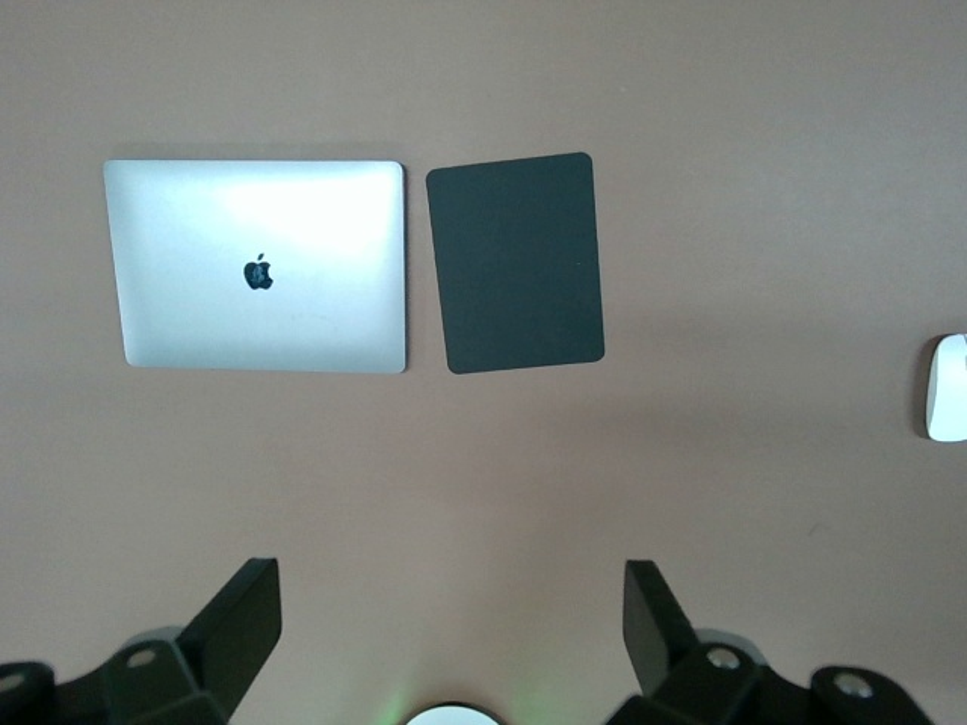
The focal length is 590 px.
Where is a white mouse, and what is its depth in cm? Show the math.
Location: (945, 396)
Edge pixels: (946, 337), (946, 441)
Span in the image = 441 - 337 = 104 px
Actual span ≈ 11.0 cm
Distance from the camera = focal length · actual span / span in the image = 590 · 11.0 / 104 = 62.4 cm
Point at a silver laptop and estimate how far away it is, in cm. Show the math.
Location: (257, 265)
Edge pixels: (116, 265), (404, 267)
Span in the image = √((404 - 116)² + (267 - 265)²) = 288 px
Actual span ≈ 30.2 cm
Distance from the camera = focal length · actual span / span in the image = 590 · 30.2 / 288 = 61.9 cm
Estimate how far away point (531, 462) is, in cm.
63.7
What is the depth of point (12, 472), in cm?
66.1
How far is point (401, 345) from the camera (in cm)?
60.7
